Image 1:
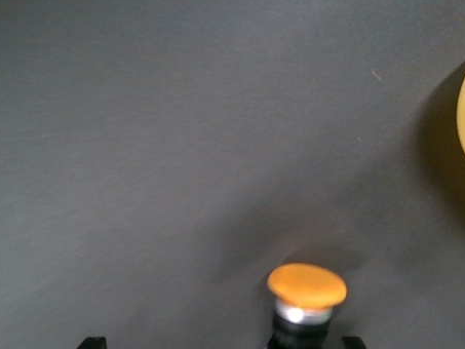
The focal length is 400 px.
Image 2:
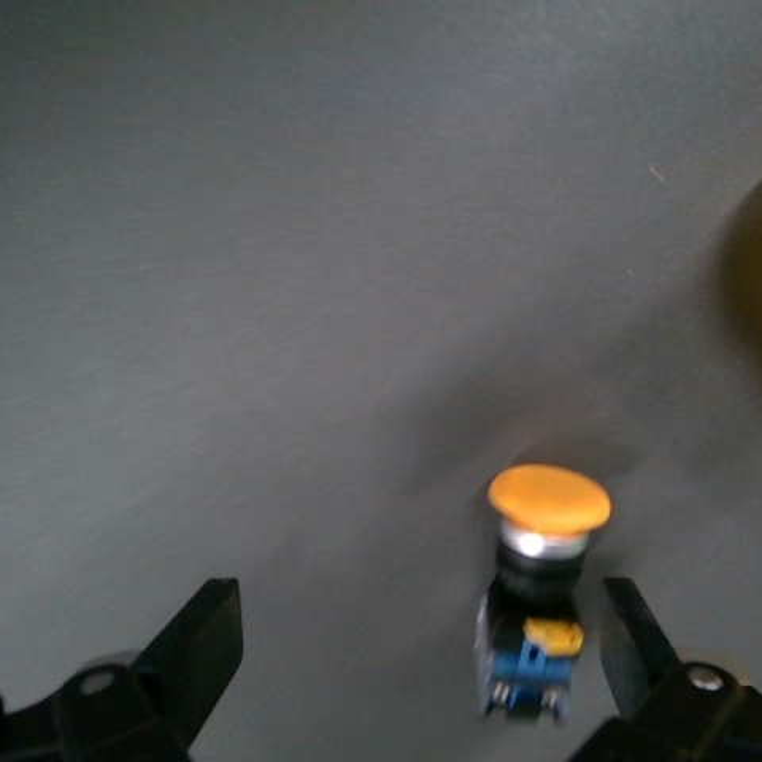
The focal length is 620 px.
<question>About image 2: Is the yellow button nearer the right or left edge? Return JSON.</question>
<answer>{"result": "right"}</answer>
